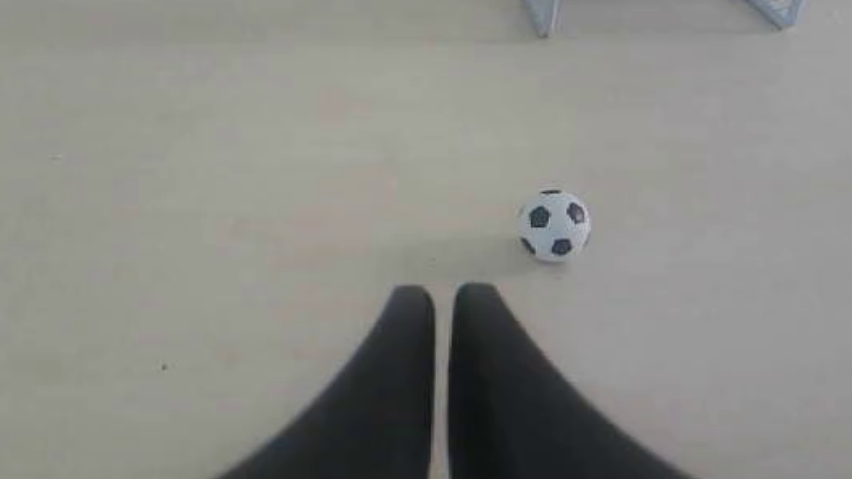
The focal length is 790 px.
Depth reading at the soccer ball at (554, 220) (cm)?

Relative to the camera, the soccer ball at (554, 220) sits at a depth of 37.4 centimetres.

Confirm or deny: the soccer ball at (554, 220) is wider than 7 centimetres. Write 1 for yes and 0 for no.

0

